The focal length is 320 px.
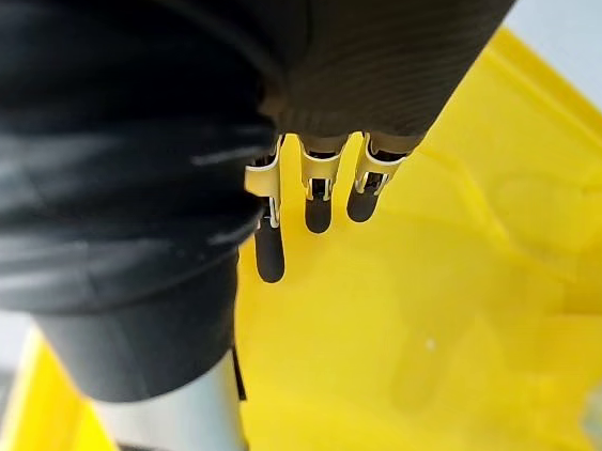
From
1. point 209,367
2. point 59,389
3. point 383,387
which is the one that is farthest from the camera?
point 383,387

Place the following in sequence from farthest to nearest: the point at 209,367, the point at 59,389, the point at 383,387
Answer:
the point at 383,387
the point at 59,389
the point at 209,367

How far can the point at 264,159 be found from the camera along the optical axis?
5.08 inches

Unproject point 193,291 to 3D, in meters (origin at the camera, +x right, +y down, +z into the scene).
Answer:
(-0.018, 0.011, 0.053)

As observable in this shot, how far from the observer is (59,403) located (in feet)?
0.37

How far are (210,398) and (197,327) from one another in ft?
0.06

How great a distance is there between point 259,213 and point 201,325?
2.3cm

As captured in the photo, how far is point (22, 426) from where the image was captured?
4.03 inches

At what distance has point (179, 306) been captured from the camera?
0.173ft

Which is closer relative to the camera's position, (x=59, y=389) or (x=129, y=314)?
(x=129, y=314)

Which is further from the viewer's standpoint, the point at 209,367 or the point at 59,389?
the point at 59,389

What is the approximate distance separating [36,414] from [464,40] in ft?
0.54

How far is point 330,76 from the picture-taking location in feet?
0.23

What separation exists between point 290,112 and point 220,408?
0.227 feet

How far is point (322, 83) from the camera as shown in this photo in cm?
7.1

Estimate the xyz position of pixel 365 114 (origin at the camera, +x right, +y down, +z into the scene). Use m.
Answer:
(0.017, -0.029, 0.086)

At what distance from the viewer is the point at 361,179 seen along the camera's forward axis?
144mm

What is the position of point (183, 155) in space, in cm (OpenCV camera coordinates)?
(-1.7, -1.0, 4.7)

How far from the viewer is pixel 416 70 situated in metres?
0.07

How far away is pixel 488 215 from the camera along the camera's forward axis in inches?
9.73

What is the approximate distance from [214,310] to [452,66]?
69mm

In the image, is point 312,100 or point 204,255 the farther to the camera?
point 312,100

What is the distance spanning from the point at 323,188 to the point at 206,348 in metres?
0.10
